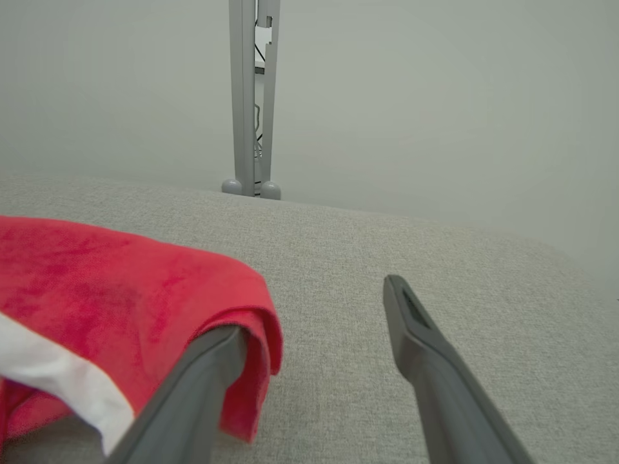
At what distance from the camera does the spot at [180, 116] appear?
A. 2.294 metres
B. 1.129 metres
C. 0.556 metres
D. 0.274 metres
C
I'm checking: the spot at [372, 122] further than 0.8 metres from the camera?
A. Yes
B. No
B
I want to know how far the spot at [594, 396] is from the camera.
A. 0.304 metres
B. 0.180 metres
B
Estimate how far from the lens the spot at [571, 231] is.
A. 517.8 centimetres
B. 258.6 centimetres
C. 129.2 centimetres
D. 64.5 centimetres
D
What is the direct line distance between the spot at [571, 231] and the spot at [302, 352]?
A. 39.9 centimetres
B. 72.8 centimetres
B
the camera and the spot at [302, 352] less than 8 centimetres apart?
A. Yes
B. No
B
